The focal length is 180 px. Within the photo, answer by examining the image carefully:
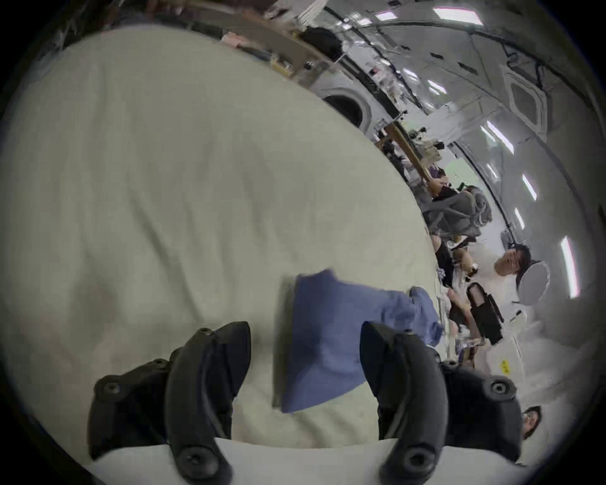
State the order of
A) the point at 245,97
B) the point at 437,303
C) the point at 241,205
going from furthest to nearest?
the point at 437,303 → the point at 245,97 → the point at 241,205

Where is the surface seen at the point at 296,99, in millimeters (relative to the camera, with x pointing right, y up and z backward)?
(-18, 404, -402)

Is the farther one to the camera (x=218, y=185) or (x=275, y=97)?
(x=275, y=97)

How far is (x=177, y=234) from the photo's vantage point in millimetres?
108

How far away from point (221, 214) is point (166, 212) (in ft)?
0.149

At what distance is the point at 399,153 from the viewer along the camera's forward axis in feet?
12.030

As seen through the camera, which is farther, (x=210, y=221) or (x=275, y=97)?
(x=275, y=97)

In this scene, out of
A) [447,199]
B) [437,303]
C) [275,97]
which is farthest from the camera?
[447,199]

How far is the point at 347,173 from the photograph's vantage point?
14.23 inches

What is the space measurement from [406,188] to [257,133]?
1.061 m

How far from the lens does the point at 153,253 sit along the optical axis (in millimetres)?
92

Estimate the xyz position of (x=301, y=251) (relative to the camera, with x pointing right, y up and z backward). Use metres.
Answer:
(-0.002, -0.008, -0.184)

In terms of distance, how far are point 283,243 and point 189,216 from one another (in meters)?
0.089

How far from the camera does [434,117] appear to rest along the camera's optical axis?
397.3 cm

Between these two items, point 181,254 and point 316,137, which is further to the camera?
point 316,137

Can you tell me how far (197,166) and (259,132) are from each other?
12.6cm

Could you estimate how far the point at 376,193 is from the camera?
0.437 m

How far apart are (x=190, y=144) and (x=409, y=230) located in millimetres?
632

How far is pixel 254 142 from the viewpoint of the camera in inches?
7.96

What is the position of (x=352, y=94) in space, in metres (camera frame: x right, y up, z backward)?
(0.303, 0.923, -0.841)

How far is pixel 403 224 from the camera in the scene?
528 millimetres

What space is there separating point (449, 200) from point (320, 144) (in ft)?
4.714

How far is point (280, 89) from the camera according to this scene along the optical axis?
367 millimetres
